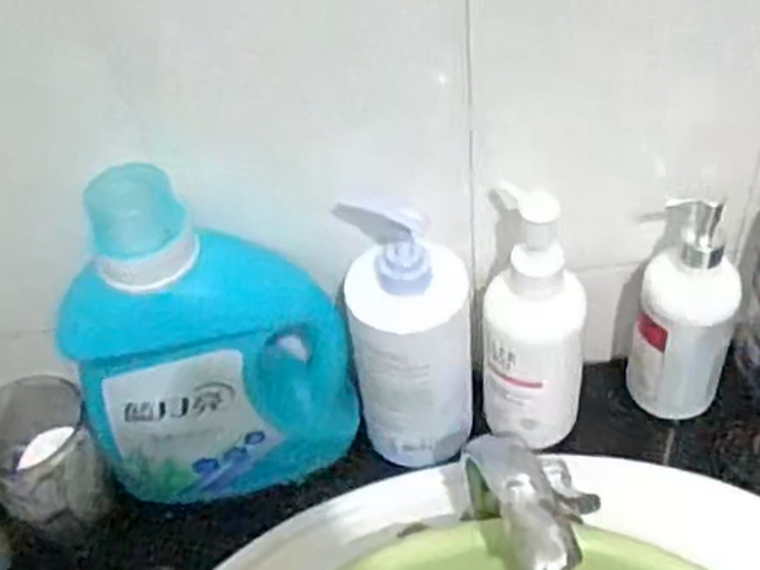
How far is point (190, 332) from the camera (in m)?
0.569
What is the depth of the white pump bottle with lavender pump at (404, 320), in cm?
63.8
